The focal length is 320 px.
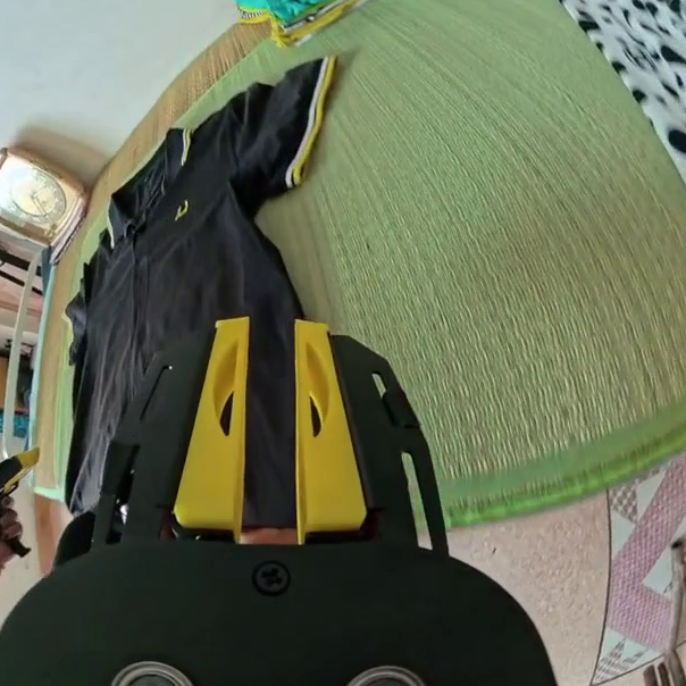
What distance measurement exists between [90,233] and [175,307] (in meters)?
0.590

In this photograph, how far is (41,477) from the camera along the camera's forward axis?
1.688 feet

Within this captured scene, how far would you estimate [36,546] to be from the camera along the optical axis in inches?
58.25

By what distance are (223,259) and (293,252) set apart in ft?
0.286

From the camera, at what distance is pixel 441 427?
181 millimetres

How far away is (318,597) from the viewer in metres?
0.043

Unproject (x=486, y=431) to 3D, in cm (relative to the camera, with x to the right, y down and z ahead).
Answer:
(8.1, 4.8, 16.8)

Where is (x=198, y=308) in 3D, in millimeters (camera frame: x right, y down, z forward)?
(-153, -37, 313)

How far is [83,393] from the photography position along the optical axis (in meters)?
0.436

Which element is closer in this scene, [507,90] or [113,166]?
[507,90]

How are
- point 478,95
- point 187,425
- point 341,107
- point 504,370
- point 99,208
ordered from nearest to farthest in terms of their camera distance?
1. point 187,425
2. point 504,370
3. point 478,95
4. point 341,107
5. point 99,208

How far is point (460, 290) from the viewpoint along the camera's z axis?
0.195m

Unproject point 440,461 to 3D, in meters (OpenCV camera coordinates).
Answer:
(0.058, 0.068, 0.176)

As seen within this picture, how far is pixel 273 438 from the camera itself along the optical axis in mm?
224

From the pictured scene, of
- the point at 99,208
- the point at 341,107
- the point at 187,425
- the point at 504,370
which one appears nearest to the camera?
the point at 187,425

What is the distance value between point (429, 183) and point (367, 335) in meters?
0.123

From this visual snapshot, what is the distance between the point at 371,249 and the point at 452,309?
7.7cm

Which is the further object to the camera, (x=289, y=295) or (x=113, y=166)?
(x=113, y=166)

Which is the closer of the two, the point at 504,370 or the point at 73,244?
the point at 504,370

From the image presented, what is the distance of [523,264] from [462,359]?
0.069 m

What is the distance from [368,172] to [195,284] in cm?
21.6

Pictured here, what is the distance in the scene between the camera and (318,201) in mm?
268

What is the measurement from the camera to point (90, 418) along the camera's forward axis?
402mm
